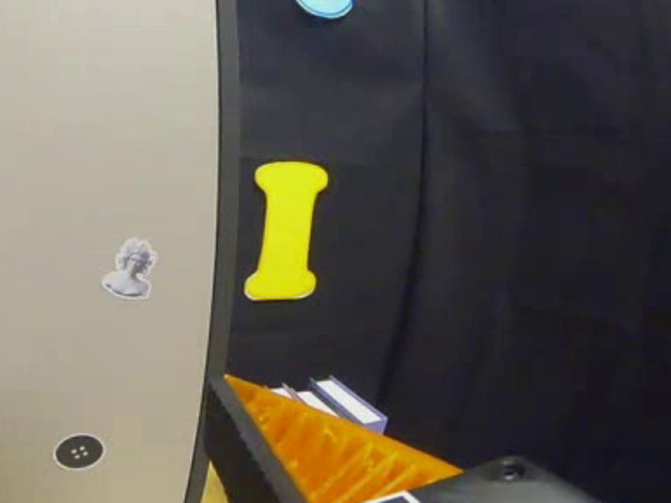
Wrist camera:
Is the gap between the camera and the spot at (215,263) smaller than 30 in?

Yes.

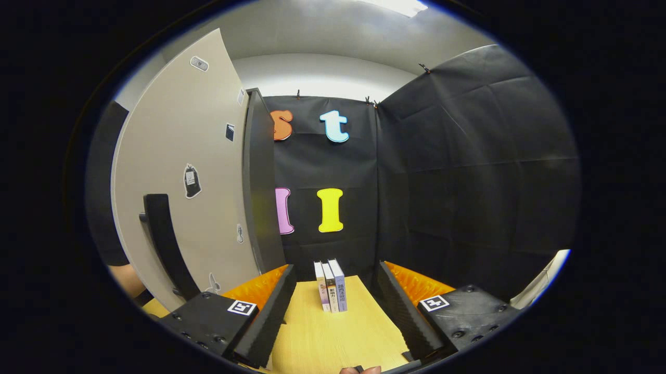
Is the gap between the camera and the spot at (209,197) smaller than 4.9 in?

No.

